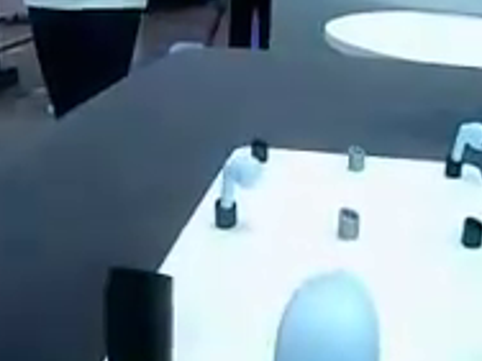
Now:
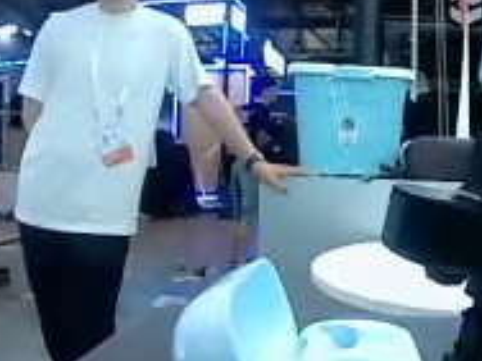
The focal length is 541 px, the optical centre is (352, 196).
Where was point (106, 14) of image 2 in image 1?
out of view
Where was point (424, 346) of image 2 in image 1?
[433, 84]
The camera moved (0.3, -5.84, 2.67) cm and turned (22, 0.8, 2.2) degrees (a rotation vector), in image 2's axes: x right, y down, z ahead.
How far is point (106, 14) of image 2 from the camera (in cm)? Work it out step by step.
In image 1: out of view, so can't triangulate
Estimated depth: about 128.7 cm
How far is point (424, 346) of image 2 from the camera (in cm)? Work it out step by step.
In image 1: (433, 84)
Lens distortion: too large to triangulate
Estimated depth: about 54.5 cm
